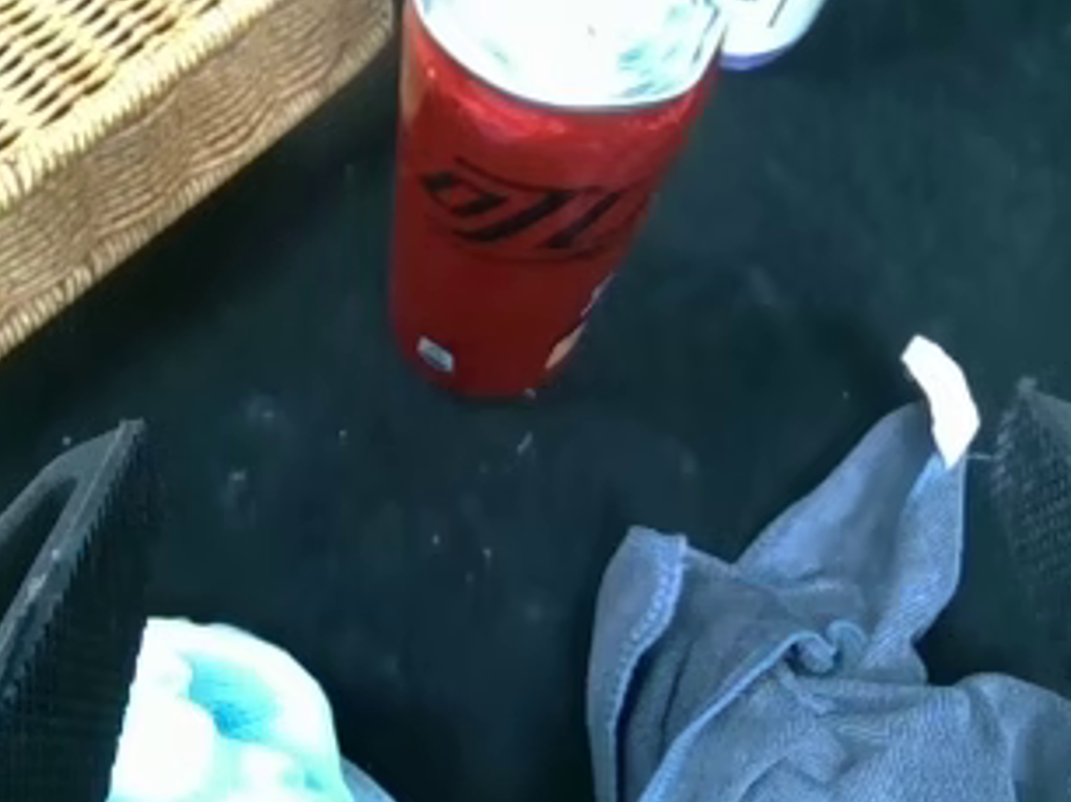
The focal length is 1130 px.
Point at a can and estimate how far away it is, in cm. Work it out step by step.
Location: (565, 12)
Edges: (399, 119), (689, 134)
Size in pixels = sqrt((689 - 399)^2 + (134 - 119)^2) = 290 px
True size ≈ 5.3 cm
Depth = focal length * true size / size in pixels = 1130 * 5.3 / 290 = 20.7 cm
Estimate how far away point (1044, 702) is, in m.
0.289
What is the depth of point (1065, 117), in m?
0.372
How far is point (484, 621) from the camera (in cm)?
30.6
